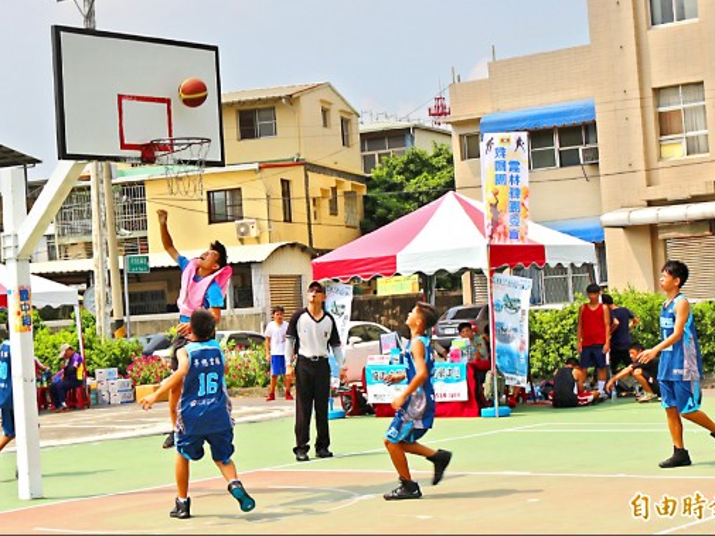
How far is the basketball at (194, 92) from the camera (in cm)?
1258.6
